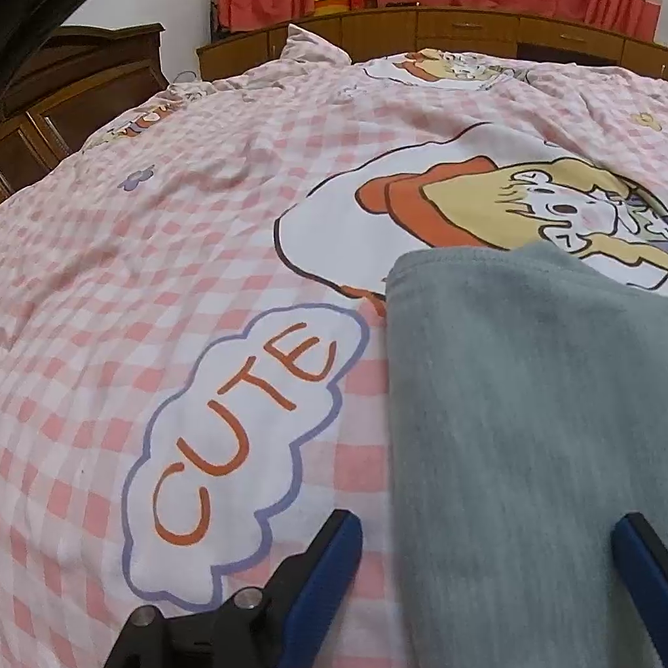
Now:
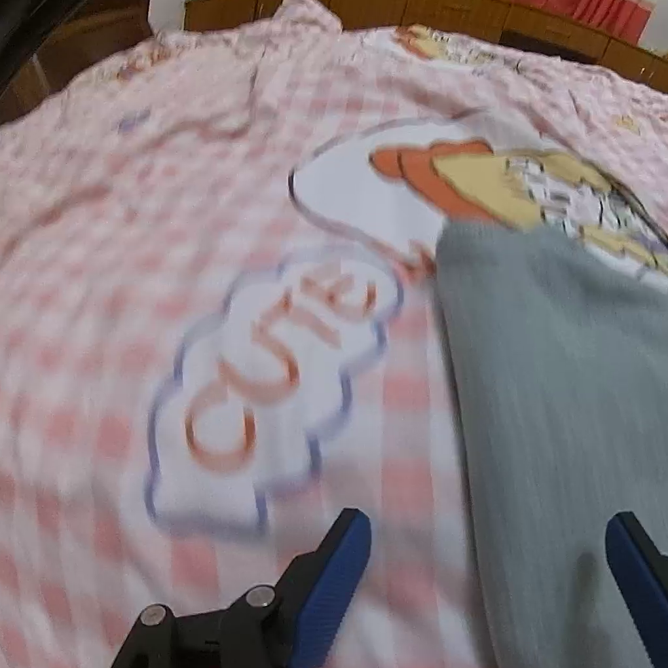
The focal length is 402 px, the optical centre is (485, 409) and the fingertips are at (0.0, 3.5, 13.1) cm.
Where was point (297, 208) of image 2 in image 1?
[280, 257]
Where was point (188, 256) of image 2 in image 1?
[173, 321]
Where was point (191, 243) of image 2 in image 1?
[177, 307]
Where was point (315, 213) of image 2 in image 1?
[294, 262]
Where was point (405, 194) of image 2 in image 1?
[387, 228]
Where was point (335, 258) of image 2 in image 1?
[303, 311]
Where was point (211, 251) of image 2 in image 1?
[190, 316]
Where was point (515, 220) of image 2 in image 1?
[506, 240]
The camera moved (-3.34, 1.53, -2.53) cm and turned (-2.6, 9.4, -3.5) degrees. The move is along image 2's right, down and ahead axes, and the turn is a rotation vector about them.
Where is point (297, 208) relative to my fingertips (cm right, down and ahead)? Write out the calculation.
Same point in image 1: (280, 257)
Lens distortion: noticeable, but triangulation still works here
Corrected for the turn = (280, 257) rotated by (2.6, -9.4, 3.5) degrees = (195, 202)
Parallax in x = 195 - 297 = -102 px
Pixels from centre = 195 - 485 = -290 px
Depth = (focal length * move right - pixels from centre * move ahead) / parallax = (402 * (-3.34) - (-290) * (-2.53)) / (-102) = (-1342.68 - 733.7) / (-102) = -2076.38 / (-102) = 20.4 cm
Right of the camera: about -11.5 cm
Down from the camera: about -12.3 cm
Offset = (right, down, depth) - fingertips = (-11.5, -12.3, 20.4) - (0.0, 3.5, 13.1) = (-11.5, -15.8, 7.3) cm
Would closing now pinch that exact spot? no
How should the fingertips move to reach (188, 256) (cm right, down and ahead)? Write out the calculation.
Same point in image 1: (173, 321)
Lens distortion: too large to triangulate
Depth: about 15.9 cm
Right of the camera: about -15.7 cm
Down from the camera: about -8.2 cm
Offset = (right, down, depth) - fingertips = (-15.7, -8.2, 15.9) - (0.0, 3.5, 13.1) = (-15.7, -11.7, 2.8) cm
Would closing now pinch that exact spot? no
